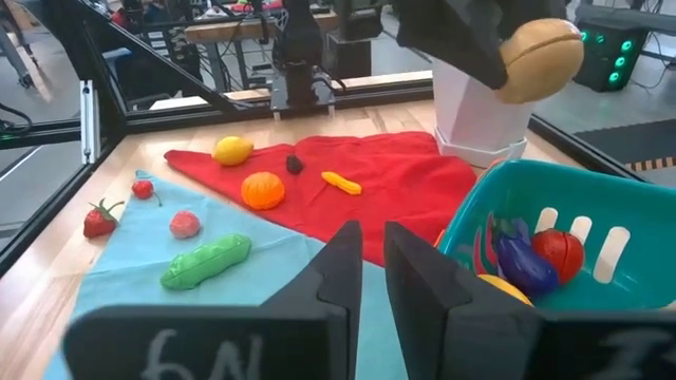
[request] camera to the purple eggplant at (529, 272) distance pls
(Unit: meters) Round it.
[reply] 0.28 m
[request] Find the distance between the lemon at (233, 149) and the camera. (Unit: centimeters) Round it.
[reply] 51 cm
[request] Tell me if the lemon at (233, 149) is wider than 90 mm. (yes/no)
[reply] no
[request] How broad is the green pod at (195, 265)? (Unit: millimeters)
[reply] 30 mm
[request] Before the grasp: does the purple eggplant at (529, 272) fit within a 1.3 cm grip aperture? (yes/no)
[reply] no
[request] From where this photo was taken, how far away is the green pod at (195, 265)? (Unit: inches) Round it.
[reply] 13 in
